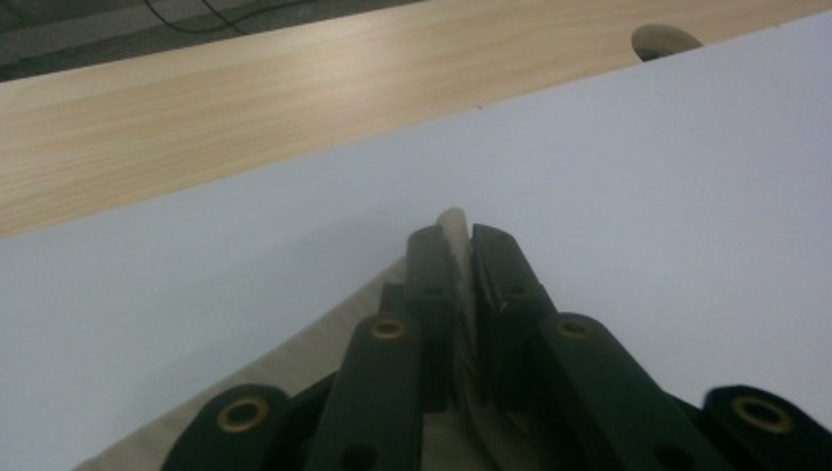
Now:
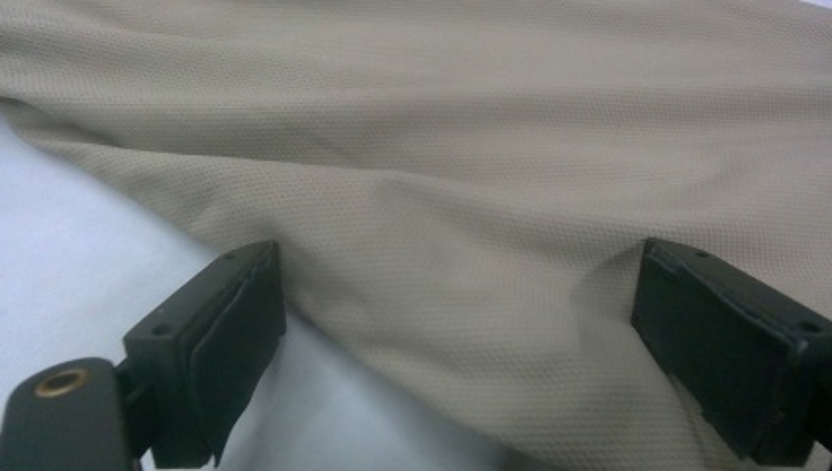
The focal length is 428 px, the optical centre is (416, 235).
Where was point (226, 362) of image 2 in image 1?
on the gripper
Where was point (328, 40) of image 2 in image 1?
out of view
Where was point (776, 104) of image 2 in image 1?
out of view
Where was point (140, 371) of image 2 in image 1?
on the gripper
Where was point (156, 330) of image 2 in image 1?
on the gripper
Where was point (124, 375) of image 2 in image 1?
on the gripper
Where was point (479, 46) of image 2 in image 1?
out of view
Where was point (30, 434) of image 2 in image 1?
on the gripper
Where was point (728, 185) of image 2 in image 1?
out of view
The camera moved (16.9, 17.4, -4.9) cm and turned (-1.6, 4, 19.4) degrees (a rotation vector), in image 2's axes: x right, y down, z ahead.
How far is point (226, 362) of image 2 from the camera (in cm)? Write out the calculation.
In image 1: it moves with the camera, so can't triangulate
Depth by eye ≈ 7.2 cm
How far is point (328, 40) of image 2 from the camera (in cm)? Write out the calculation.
In image 1: out of view, so can't triangulate
Depth by eye ≈ 13.9 cm
